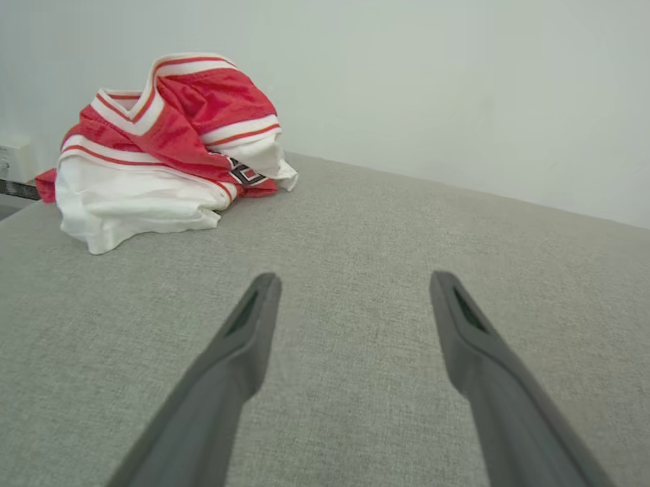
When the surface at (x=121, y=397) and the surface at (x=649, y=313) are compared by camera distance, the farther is the surface at (x=649, y=313).
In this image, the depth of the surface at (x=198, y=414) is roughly 65 mm.
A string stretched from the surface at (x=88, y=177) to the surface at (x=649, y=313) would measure 448 mm.
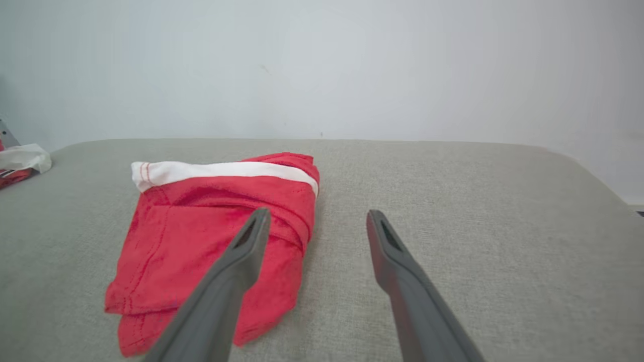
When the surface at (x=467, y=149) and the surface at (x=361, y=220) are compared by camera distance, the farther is the surface at (x=467, y=149).
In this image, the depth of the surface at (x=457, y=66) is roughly 532 mm.
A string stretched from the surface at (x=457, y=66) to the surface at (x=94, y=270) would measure 682 mm.
